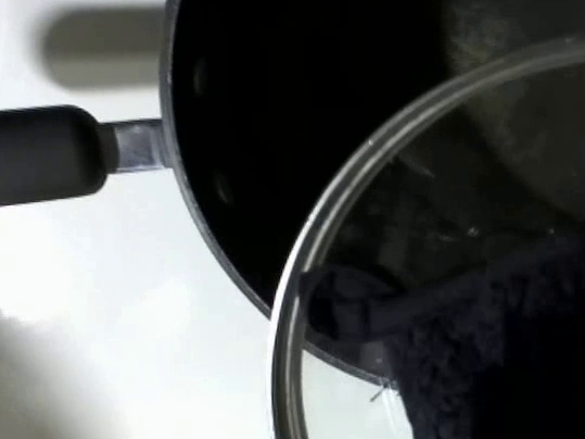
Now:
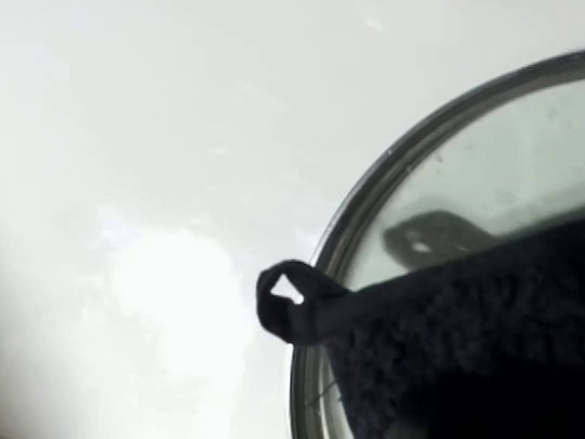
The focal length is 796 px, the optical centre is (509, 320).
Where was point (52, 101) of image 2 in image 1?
[168, 337]
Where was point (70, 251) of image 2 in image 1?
[171, 418]
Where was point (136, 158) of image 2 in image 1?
[220, 369]
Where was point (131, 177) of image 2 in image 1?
[216, 379]
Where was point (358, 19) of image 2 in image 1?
hidden
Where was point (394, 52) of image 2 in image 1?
hidden
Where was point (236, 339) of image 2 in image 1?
out of view
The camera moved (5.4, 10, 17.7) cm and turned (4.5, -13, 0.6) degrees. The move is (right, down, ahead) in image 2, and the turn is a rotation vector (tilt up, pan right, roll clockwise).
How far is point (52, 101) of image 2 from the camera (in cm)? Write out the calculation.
In image 1: (168, 337)
Lens distortion: small
Without the rotation = (168, 337) rotated by (-4.5, 13, -0.6) degrees = (365, 399)
Disparity in x = 365 - 52 = 313 px
Pixels from centre = 365 - 509 = -144 px
Depth = (focal length * move right - pixels from centre * move ahead) / disparity = (796 * 5.4 - (-144) * 17.7) / 313 = (4298.4 - (-2548.8)) / 313 = 6847.2 / 313 = 21.9 cm
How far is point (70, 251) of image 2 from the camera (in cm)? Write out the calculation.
In image 1: (171, 418)
Lens distortion: small
Without the rotation = (171, 418) rotated by (-4.5, 13, -0.6) degrees = (367, 476)
Disparity in x = 367 - 70 = 297 px
Pixels from centre = 367 - 509 = -142 px
Depth = (focal length * move right - pixels from centre * move ahead) / disparity = (796 * 5.4 - (-142) * 17.7) / 297 = (4298.4 - (-2513.4)) / 297 = 6811.8 / 297 = 22.9 cm
